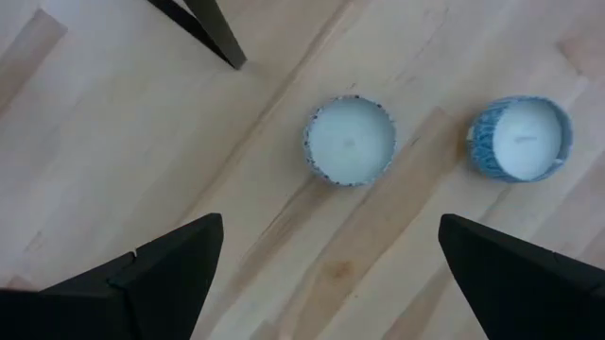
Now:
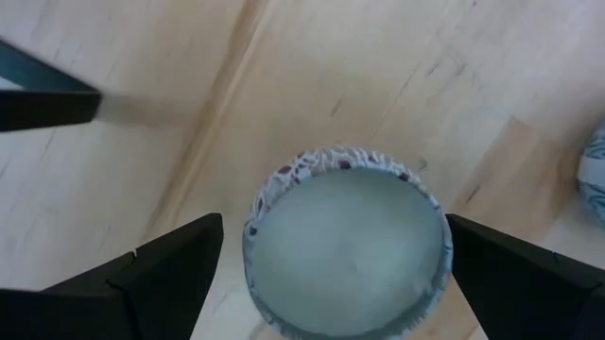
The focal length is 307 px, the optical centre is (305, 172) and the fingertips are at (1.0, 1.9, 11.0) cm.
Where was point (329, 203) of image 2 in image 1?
[346, 115]
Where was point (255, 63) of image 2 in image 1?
[321, 55]
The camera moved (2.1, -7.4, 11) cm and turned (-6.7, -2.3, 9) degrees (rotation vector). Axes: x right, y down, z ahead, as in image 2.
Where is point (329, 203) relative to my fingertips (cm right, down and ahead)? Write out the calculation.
Match in image 1: (346, 115)
Lens distortion: small
Corrected for the turn = (346, 115) rotated by (6.7, 2.3, -9) degrees = (347, 70)
Parallax in y = 70 - 203 = -133 px
Pixels from centre = 70 - 172 = -102 px
Depth = (focal length · move down - pixels from centre · move ahead) / parallax = (307 · (-7.4) - (-102) · 11) / (-133) = (-2271.8 - (-1122)) / (-133) = -1149.8 / (-133) = 8.6 cm
Right of the camera = (x - centre x) · depth / focal length = (329 - 305) · 8.6 / 307 = 0.7 cm
Down from the camera = (y - centre y) · depth / focal length = (203 - 172) · 8.6 / 307 = 0.9 cm
From the fingertips = (right, down, depth) - fingertips = (0.7, 0.9, 8.6) - (1.0, 1.9, 11.0) = (-0.3, -1.0, -2.4) cm
Would the fingertips close on that exact spot? maybe
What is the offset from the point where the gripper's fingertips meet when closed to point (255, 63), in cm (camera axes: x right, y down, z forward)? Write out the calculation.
Match in image 1: (321, 55)
Lens distortion: small
Corrected for the turn = (321, 55) rotated by (6.7, 2.3, -9) degrees = (312, 9)
Parallax in x = 312 - 255 = 57 px
Pixels from centre = 312 - 305 = 7 px
Depth = (focal length · move right - pixels from centre · move ahead) / parallax = (307 · 2.1 - 7 · 11) / 57 = (644.7 - 77) / 57 = 567.7 / 57 = 10.0 cm
Right of the camera = (x - centre x) · depth / focal length = (255 - 305) · 10.0 / 307 = -1.6 cm
Down from the camera = (y - centre y) · depth / focal length = (63 - 172) · 10.0 / 307 = -3.6 cm
From the fingertips = (right, down, depth) - fingertips = (-1.6, -3.6, 10.0) - (1.0, 1.9, 11.0) = (-2.6, -5.5, -1.0) cm
Would the fingertips close on that exact spot? no
